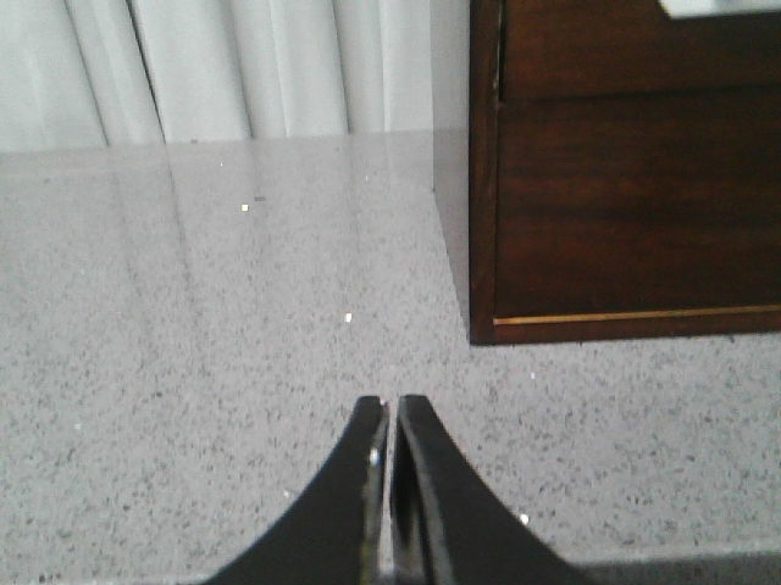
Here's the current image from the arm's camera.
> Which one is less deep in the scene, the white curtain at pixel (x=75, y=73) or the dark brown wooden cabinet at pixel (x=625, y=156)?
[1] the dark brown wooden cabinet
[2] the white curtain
[1]
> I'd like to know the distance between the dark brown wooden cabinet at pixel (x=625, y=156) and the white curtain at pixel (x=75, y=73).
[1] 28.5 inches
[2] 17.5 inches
[1]
